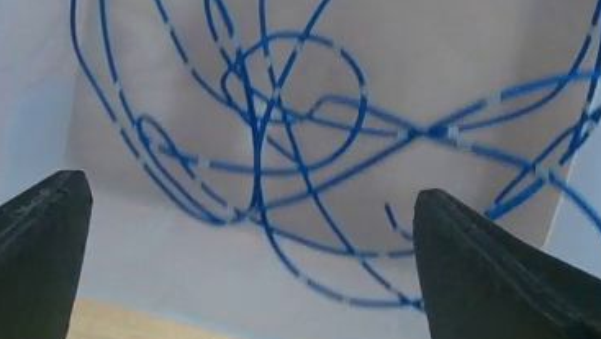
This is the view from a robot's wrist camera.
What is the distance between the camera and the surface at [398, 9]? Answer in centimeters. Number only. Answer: 19.0
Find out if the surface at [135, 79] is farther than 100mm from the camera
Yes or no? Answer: Yes
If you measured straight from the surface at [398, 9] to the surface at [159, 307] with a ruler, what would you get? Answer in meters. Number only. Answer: 0.117
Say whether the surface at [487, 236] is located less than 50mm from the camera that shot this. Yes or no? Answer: No
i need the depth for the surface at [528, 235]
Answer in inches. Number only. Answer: 8.0
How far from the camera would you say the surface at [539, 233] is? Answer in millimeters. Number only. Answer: 203
